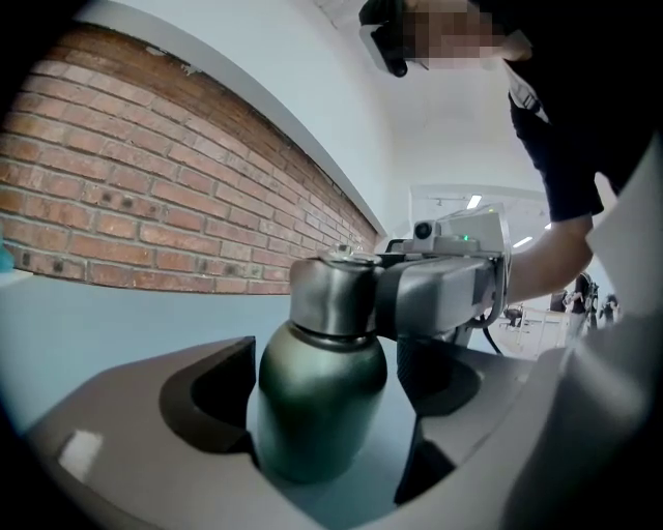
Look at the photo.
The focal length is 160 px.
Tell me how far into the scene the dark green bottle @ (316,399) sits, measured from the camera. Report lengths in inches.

2.9 in

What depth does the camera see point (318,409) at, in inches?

2.9 in

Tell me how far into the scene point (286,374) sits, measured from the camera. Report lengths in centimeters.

8.0 cm

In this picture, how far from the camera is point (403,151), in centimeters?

168.5 cm

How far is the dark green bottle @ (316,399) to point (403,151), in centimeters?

243.5 cm

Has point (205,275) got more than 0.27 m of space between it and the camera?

Yes

